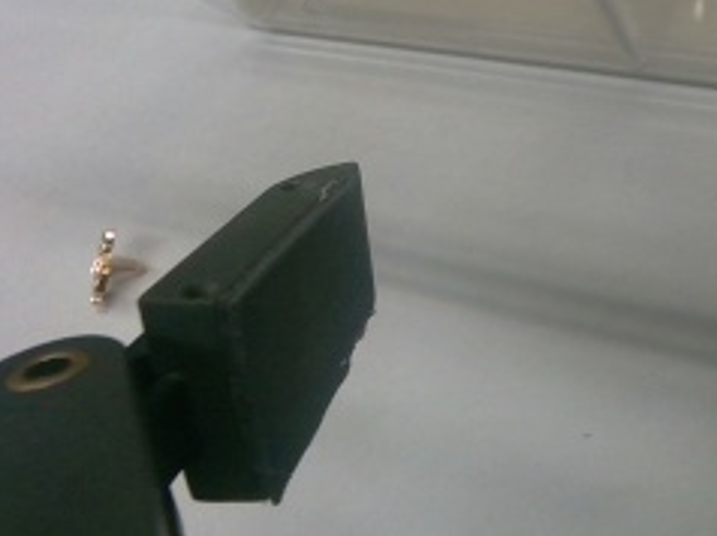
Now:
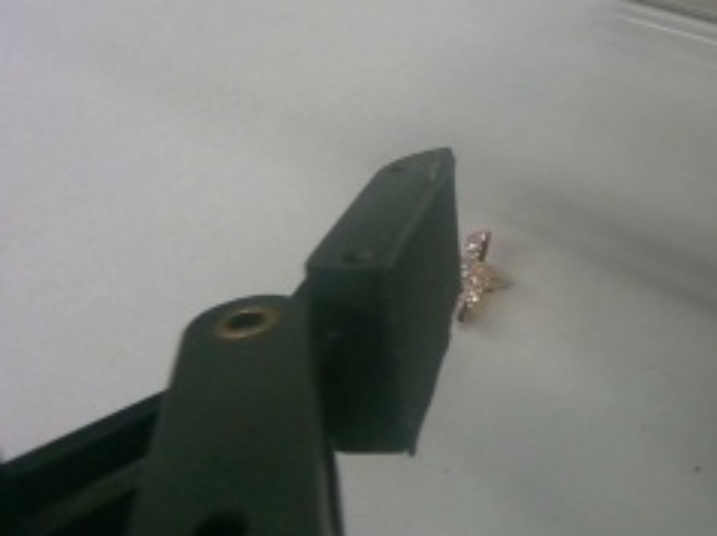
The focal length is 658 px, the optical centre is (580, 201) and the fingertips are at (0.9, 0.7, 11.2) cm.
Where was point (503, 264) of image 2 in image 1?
[135, 254]
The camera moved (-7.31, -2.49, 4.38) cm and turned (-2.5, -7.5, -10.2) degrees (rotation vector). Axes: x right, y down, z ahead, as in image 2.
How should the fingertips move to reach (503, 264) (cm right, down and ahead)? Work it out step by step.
Match in image 1: (135, 254)
Lens distortion: small
Corrected for the turn = (135, 254) rotated by (2.5, 7.5, 10.2) degrees = (251, 156)
Parallax in x = 251 - 503 = -252 px
Pixels from centre = 251 - 580 = -329 px
Depth = (focal length * move right - pixels from centre * move ahead) / parallax = (658 * (-7.31) - (-329) * 4.38) / (-252) = (-4809.98 - (-1441.02)) / (-252) = -3368.96 / (-252) = 13.4 cm
Right of the camera = (x - centre x) * depth / focal length = (503 - 580) * 13.4 / 658 = -1.6 cm
Down from the camera = (y - centre y) * depth / focal length = (264 - 201) * 13.4 / 658 = 1.3 cm
Offset = (right, down, depth) - fingertips = (-1.6, 1.3, 13.4) - (0.9, 0.7, 11.2) = (-2.5, 0.6, 2.2) cm
Would closing now pinch that exact spot? no
